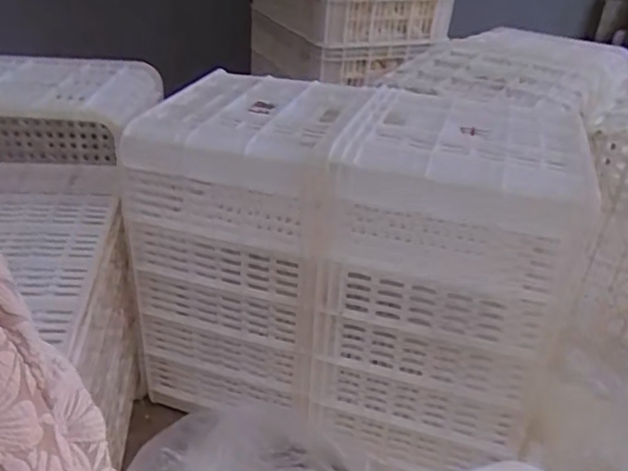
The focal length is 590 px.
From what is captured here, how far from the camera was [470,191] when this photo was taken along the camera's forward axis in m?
0.621

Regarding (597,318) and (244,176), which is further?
(597,318)

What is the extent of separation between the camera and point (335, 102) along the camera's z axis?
878mm

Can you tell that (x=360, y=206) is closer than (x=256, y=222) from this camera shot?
Yes

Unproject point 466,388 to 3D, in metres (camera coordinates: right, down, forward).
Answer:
(0.190, 0.191, 0.744)

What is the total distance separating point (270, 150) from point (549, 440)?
52.5cm

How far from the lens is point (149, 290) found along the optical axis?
33.21 inches

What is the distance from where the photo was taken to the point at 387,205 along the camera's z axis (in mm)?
664

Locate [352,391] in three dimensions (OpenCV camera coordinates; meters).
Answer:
(0.052, 0.214, 0.808)

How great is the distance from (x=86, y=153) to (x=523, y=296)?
0.772 m

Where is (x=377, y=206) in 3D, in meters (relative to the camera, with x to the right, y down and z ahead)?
(0.071, -0.033, 0.669)

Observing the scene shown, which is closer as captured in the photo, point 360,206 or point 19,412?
point 19,412

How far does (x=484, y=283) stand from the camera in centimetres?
67.6

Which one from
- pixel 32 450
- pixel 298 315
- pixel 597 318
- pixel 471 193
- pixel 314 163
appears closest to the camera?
pixel 32 450

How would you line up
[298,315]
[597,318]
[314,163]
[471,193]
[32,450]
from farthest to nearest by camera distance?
[597,318] > [298,315] > [314,163] > [471,193] > [32,450]

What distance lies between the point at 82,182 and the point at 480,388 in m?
0.632

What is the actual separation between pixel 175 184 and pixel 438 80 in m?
0.519

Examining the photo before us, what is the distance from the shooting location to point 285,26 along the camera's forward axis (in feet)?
4.646

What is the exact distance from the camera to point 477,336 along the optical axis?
702 millimetres

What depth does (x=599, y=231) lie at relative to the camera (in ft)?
3.005

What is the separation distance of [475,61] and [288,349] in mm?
700

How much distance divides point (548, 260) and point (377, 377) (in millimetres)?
271

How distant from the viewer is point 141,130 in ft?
2.549
